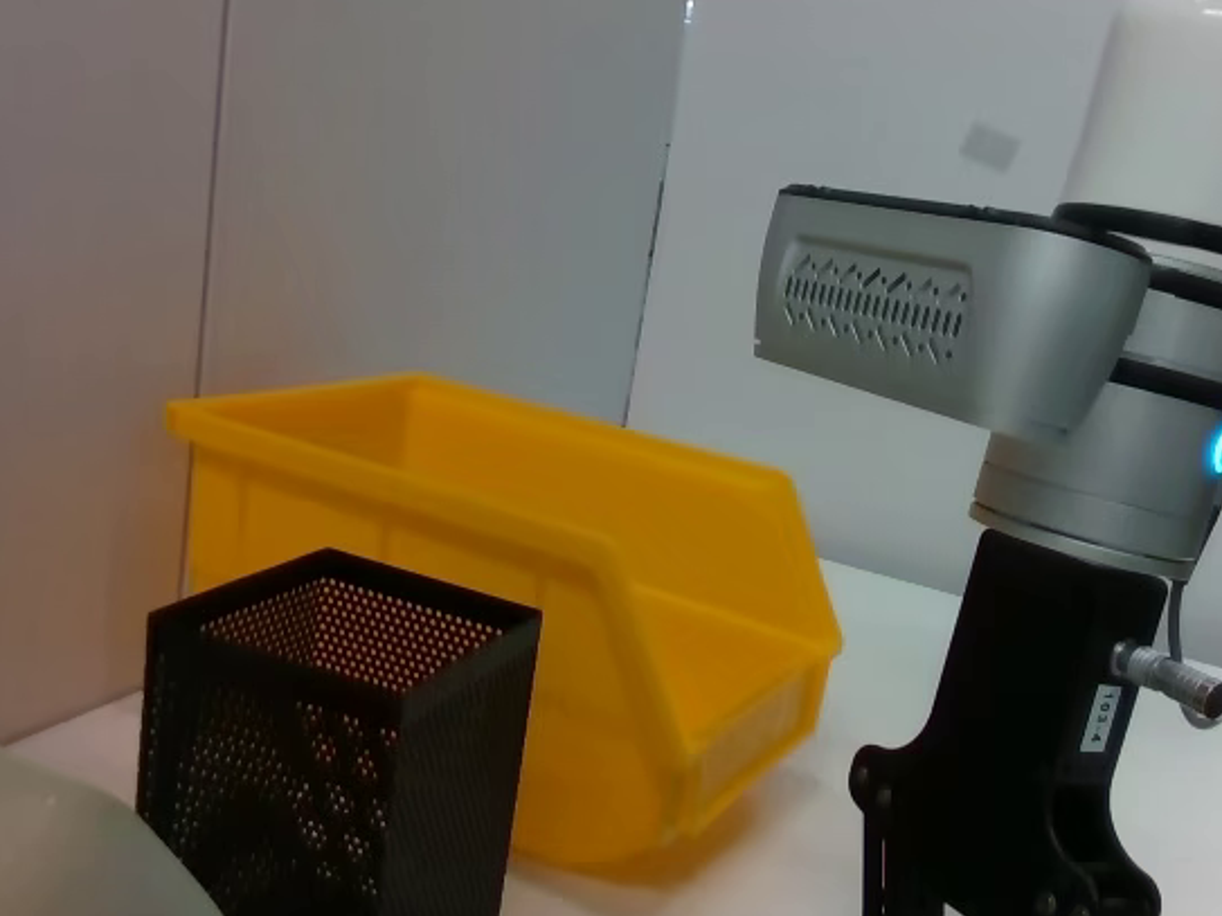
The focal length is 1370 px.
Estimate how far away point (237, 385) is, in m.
0.54
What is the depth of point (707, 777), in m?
0.44
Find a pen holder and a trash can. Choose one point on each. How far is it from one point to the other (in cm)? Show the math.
Pen holder: pixel (327, 793), depth ≈ 32.0 cm
Trash can: pixel (457, 786), depth ≈ 34.5 cm
Gap in the image plane ≈ 2.6 cm
Depth gap = 34.5 - 32.0 = 2.5 cm
Distance = √(gap in the image plane² + depth gap²) = √(2.6² + 2.5²) = 3.6 cm
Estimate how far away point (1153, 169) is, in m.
0.30
